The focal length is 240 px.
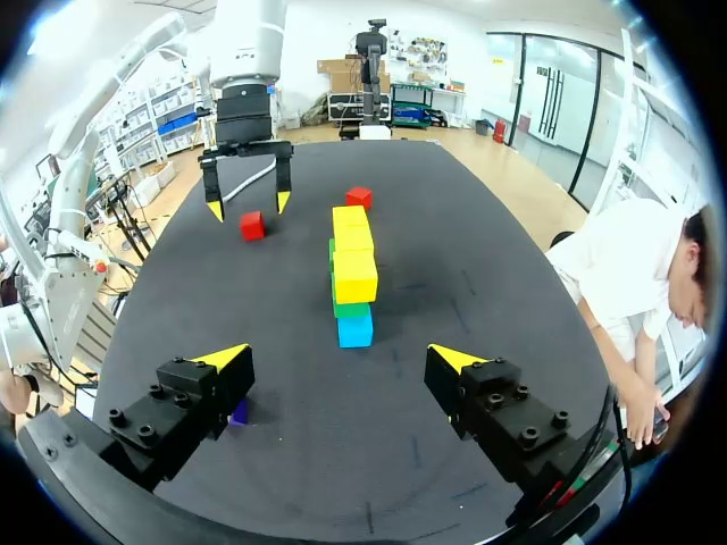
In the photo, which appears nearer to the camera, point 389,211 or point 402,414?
point 402,414

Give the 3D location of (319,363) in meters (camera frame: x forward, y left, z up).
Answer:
(0.209, 0.027, -0.092)

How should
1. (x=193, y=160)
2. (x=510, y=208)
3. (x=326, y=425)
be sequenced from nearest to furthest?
1. (x=326, y=425)
2. (x=510, y=208)
3. (x=193, y=160)

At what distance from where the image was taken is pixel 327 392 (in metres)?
0.189

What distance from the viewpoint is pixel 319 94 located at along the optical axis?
3.098 metres

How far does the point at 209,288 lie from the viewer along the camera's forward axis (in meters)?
0.271

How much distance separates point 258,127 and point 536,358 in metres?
0.400

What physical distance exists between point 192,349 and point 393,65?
14.105 ft

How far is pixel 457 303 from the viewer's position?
0.818ft

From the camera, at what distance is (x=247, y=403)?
0.582 feet

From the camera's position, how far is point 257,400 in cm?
18.1

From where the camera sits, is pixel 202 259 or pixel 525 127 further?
pixel 525 127

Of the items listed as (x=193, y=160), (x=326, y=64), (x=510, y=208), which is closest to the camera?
(x=510, y=208)

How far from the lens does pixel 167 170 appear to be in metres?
2.381

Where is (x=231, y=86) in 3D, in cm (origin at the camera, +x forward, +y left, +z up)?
(20.8, 14.4, 21.8)

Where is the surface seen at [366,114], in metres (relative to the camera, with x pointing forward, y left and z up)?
(2.246, -0.194, 1.642)

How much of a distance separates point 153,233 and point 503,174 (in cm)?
374.3

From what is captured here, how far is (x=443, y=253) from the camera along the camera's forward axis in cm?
30.5

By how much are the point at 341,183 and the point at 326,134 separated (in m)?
3.079

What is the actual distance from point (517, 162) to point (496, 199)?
331.2 cm

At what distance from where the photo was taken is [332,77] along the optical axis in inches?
107.68

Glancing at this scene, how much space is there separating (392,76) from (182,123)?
3646mm
